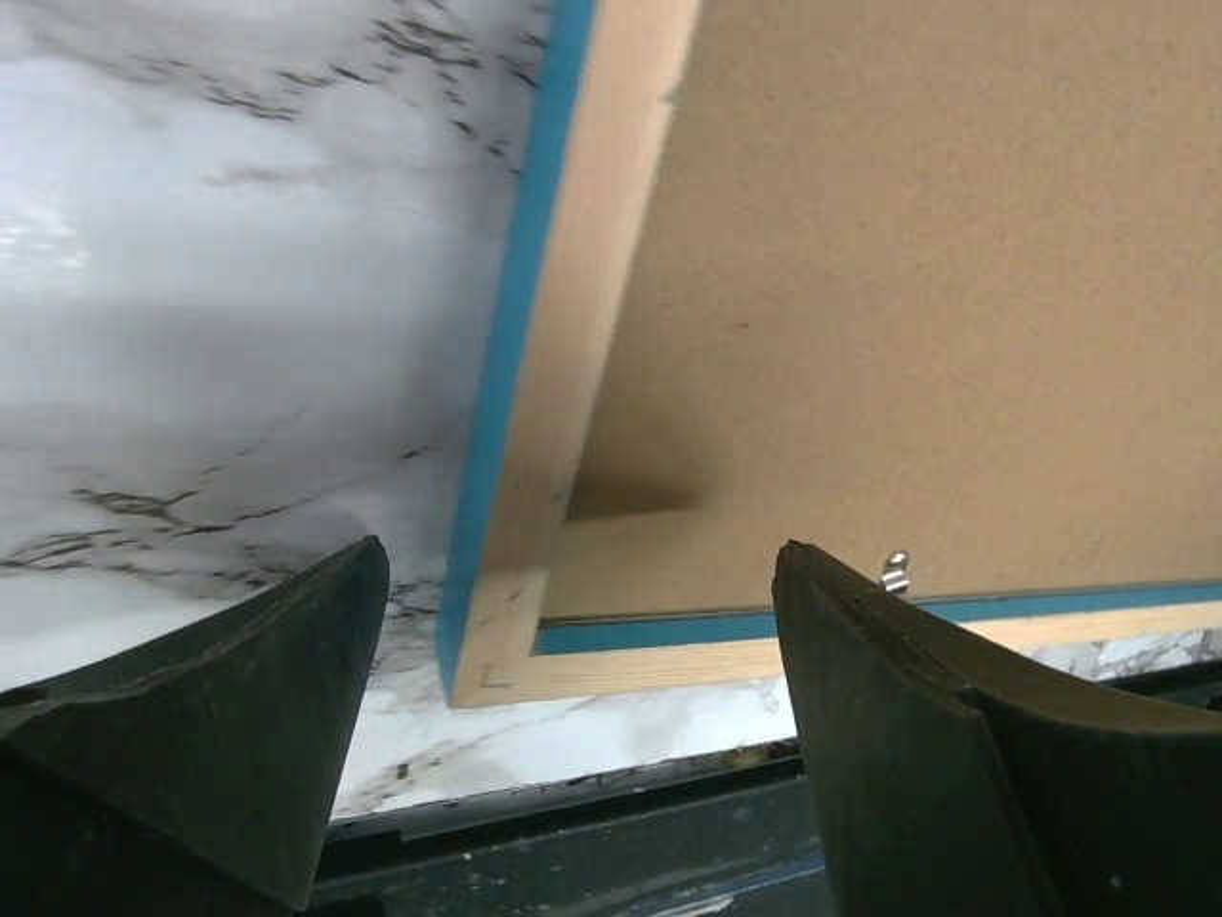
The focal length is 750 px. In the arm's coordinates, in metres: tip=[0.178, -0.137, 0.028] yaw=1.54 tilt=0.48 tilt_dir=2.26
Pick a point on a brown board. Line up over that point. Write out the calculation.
Brown board: pixel (923, 306)
Spot straight below the gripper: (566, 529)
Error right in the picture ≈ 0.084 m
Error up in the picture ≈ 0.038 m
Picture right, in the arm's axes = (cos(yaw), sin(yaw)) = (cos(1.54), sin(1.54)) = (0.031, 1.000)
Picture up, in the arm's axes = (-sin(yaw), cos(yaw)) = (-1.000, 0.031)
Move = error right × picture right + error up × picture up = 0.084 × (0.031, 1.000) + 0.038 × (-1.000, 0.031) = (-0.035, 0.085) m
Target = tip + move = (0.178, -0.137) + (-0.035, 0.085) = (0.143, -0.052) m
Length of the move = √((-0.035)² + 0.085²) = 0.092 m
Lined up to begin with (within 0.02 m)? 0.092 ≥ 0.02, so no
